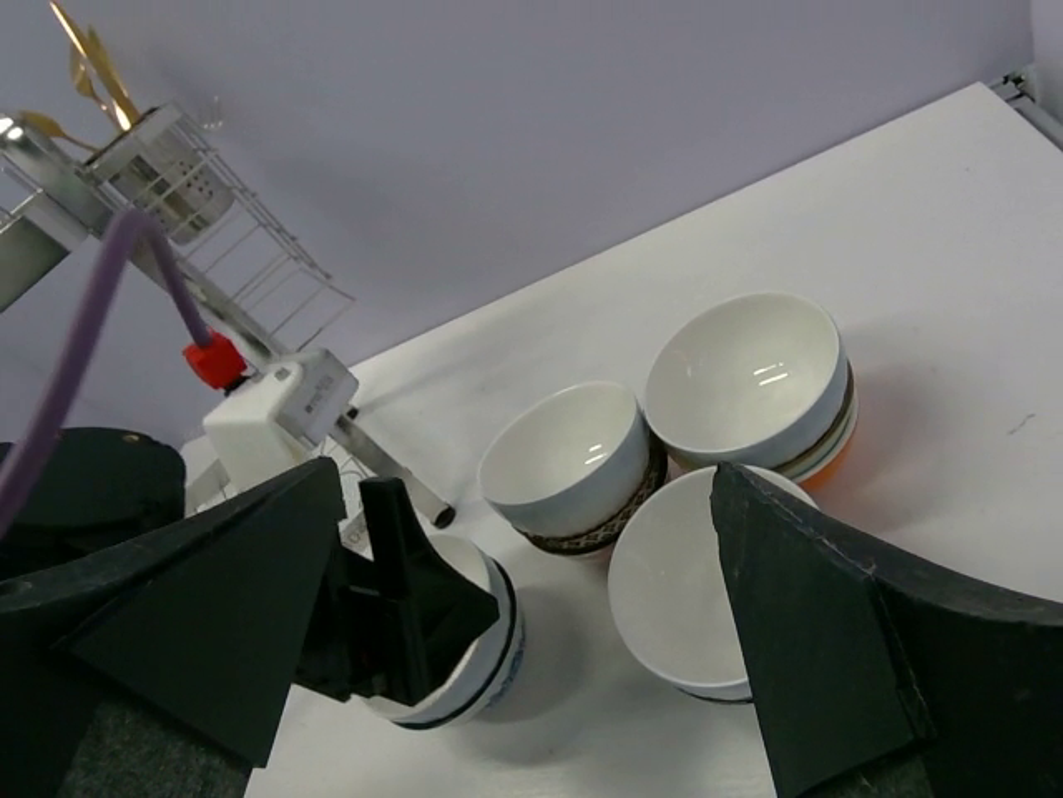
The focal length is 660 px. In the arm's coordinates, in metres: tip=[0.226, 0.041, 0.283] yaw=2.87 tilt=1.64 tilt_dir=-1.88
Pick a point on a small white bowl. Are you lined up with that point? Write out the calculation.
Small white bowl: at (670, 605)
Where the gripper would land if lowered straight down: (831, 775)
Error right in the picture ≈ -0.048 m
Error up in the picture ≈ 0.074 m
Picture right, in the arm's axes = (cos(yaw), sin(yaw)) = (cos(2.87), sin(2.87)) = (-0.963, 0.268)
Picture up, in the arm's axes = (-sin(yaw), cos(yaw)) = (-0.268, -0.963)
Move = error right × picture right + error up × picture up = -0.048 × (-0.963, 0.268) + 0.074 × (-0.268, -0.963) = (0.026, -0.084) m
Target = tip + move = (0.226, 0.041) + (0.026, -0.084) = (0.252, -0.043) m
Length of the move = √(0.026² + (-0.084)²) = 0.088 m
Lined up (within 0.02 m)? 0.088 ≥ 0.02, so no
